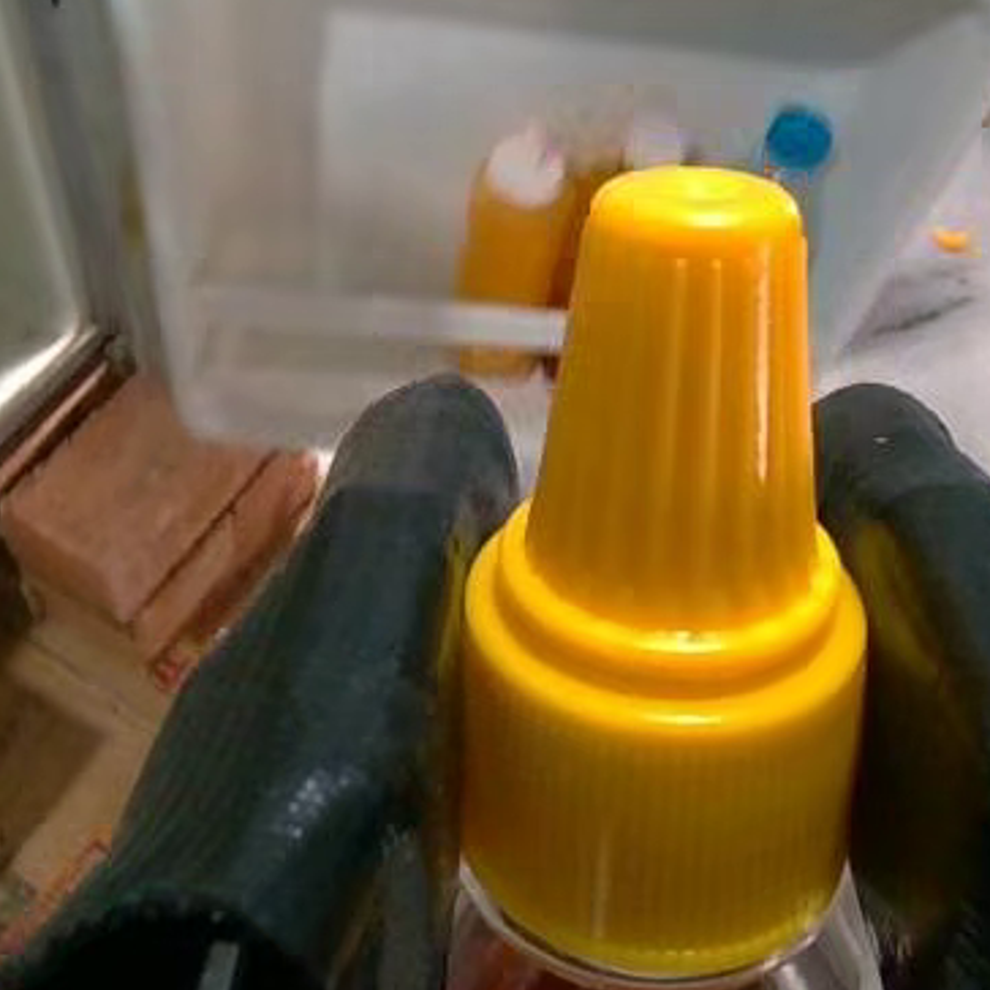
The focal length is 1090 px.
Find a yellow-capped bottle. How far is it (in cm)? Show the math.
Position in the image: (662, 605)
Opposite edges: (476, 562), (851, 584)
Apparent size = sqrt((851 - 476)^2 + (584 - 562)^2) = 376 px
Real size ≈ 2.5 cm
Distance = focal length * real size / apparent size = 1090 * 2.5 / 376 = 7.2 cm
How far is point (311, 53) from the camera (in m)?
0.48
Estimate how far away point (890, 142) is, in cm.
46.9
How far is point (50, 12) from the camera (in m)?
0.48
